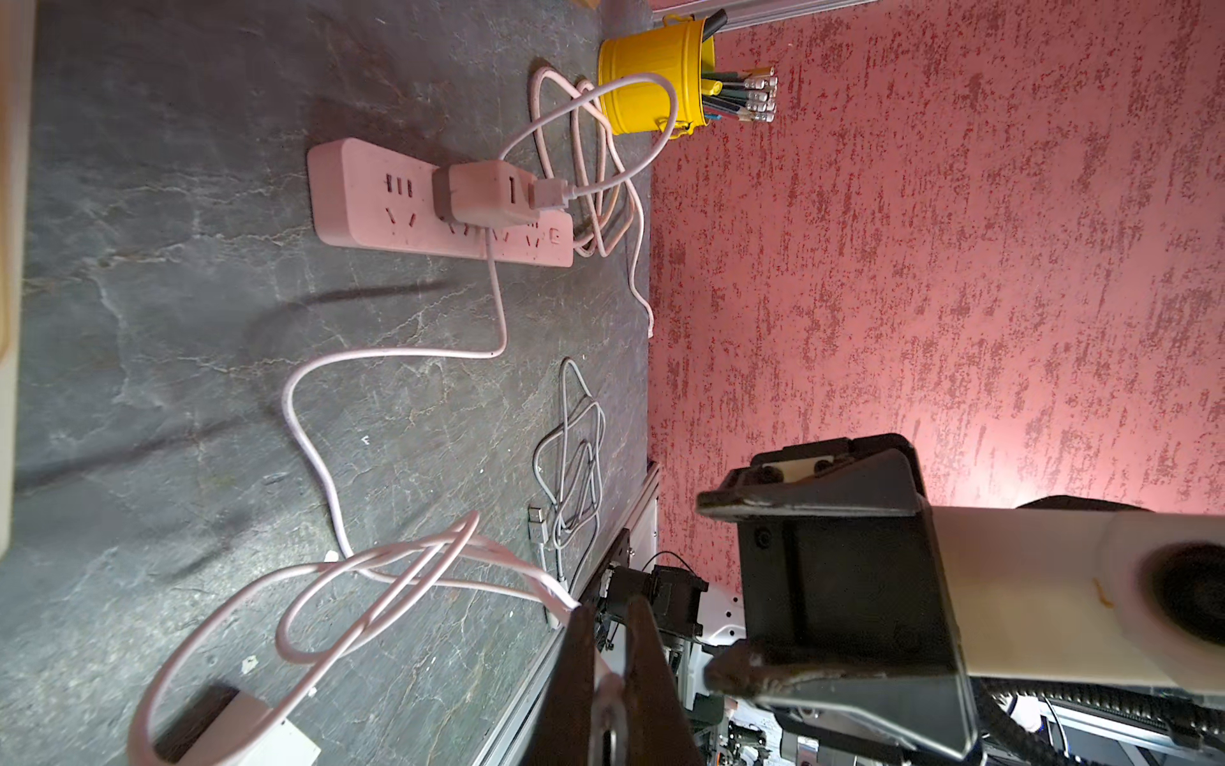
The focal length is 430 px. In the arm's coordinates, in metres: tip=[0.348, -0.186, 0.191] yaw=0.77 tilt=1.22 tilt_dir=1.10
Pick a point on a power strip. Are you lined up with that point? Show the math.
Power strip: pixel (370, 191)
Where the gripper would land if lowered vertically: (155, 498)
Gap right in the image ≈ 0.077 m
Gap up in the image ≈ 0.114 m
Image right, in the arm's axes = (cos(yaw), sin(yaw)) = (cos(0.77), sin(0.77)) = (0.718, 0.696)
Image up, in the arm's axes = (-sin(yaw), cos(yaw)) = (-0.696, 0.718)
Move = gap right × image right + gap up × image up = 0.077 × (0.718, 0.696) + 0.114 × (-0.696, 0.718) = (-0.024, 0.135) m
New position = tip + move = (0.348, -0.186) + (-0.024, 0.135) = (0.324, -0.051) m
Distance to move = √((-0.024)² + 0.135²) = 0.137 m
Lined up (within 0.02 m)? 0.137 ≥ 0.02, so no
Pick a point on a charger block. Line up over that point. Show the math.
Charger block: pixel (485, 191)
Where the gripper would land if lowered vertically: (155, 498)
Gap right in the image ≈ 0.116 m
Gap up in the image ≈ 0.120 m
Image right, in the arm's axes = (cos(yaw), sin(yaw)) = (cos(0.77), sin(0.77)) = (0.718, 0.696)
Image up, in the arm's axes = (-sin(yaw), cos(yaw)) = (-0.696, 0.718)
Move = gap right × image right + gap up × image up = 0.116 × (0.718, 0.696) + 0.120 × (-0.696, 0.718) = (0.000, 0.167) m
New position = tip + move = (0.348, -0.186) + (0.000, 0.167) = (0.348, -0.019) m
Distance to move = √(0.000² + 0.167²) = 0.167 m
Lined up before the move (within 0.02 m)? 0.167 ≥ 0.02, so no
